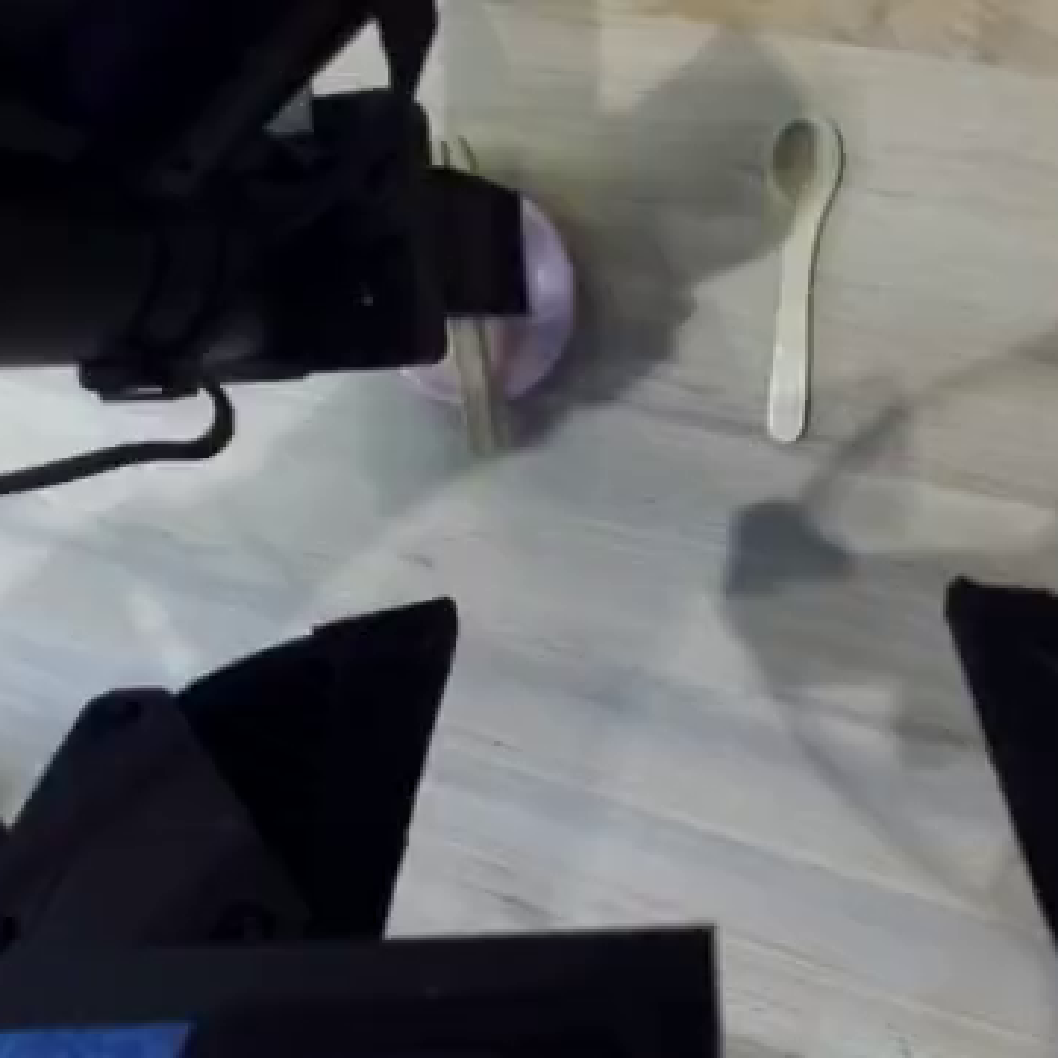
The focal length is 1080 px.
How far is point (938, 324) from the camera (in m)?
0.36
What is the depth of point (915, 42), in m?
0.35
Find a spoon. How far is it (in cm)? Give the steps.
Location: (806, 148)
Opposite edges: (805, 119), (805, 433)
Size in pixels = 433 − 119 = 314 px
Actual size ≈ 10.6 cm
Depth = focal length × actual size / size in pixels = 1080 × 10.6 / 314 = 36.5 cm
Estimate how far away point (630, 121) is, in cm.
37.9
